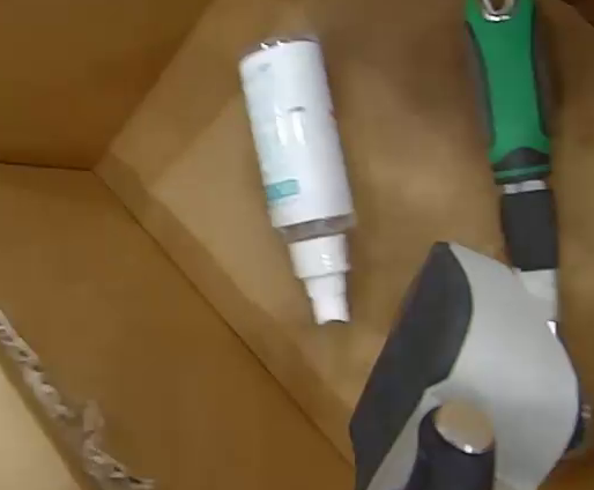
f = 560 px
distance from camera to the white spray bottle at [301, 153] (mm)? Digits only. 267
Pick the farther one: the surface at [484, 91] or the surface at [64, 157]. surface at [64, 157]
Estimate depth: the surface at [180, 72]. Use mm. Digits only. 324
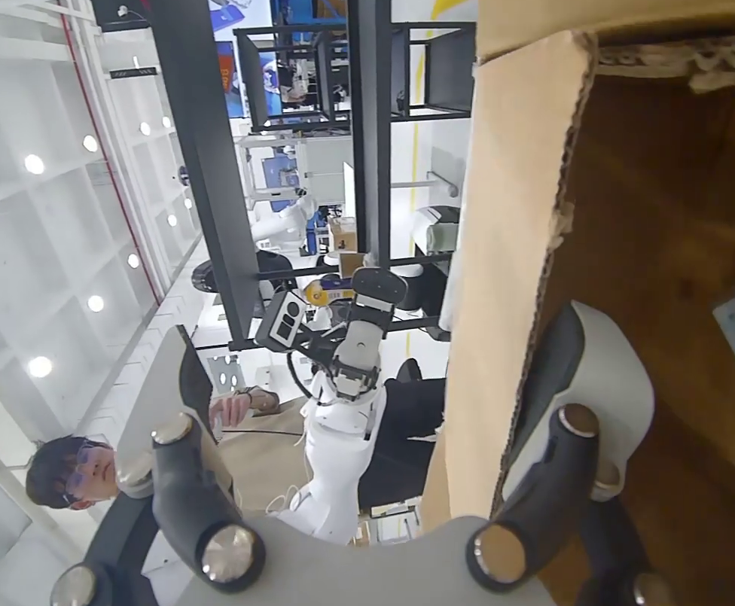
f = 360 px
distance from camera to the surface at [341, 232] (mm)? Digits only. 1865
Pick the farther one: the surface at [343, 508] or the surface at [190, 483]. surface at [343, 508]
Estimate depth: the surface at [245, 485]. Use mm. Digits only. 850
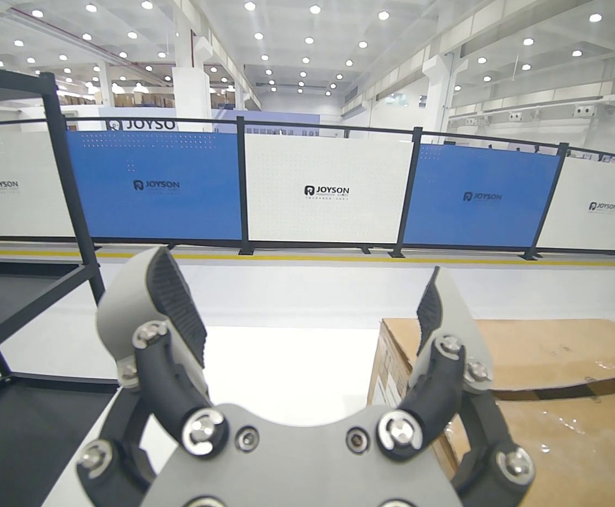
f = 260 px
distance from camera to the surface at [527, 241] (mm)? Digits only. 2563
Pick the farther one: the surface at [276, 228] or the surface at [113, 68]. surface at [113, 68]
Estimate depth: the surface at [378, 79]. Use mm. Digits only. 5999
